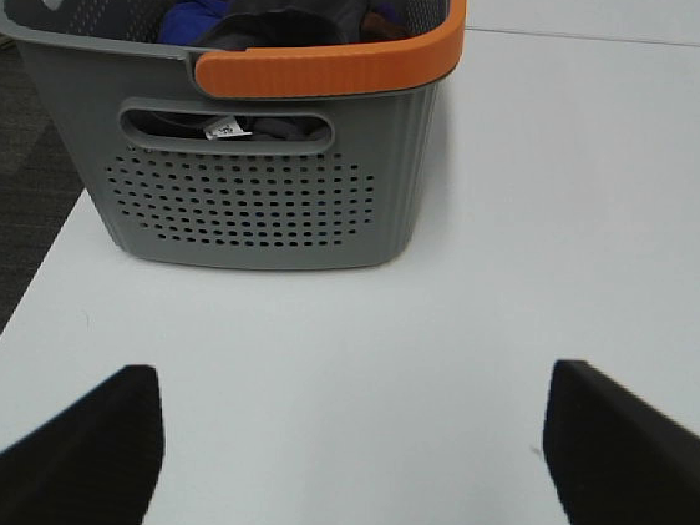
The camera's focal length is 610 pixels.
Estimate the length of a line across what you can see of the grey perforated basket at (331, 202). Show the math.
Real size ≈ 22.2 cm
Opposite edges: (48, 108), (426, 135)
Size in the image = sqrt((426 - 48)^2 + (135 - 108)^2) = 379 px
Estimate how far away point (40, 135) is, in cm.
163.9
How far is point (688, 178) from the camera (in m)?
0.54
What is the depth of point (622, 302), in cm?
45.0
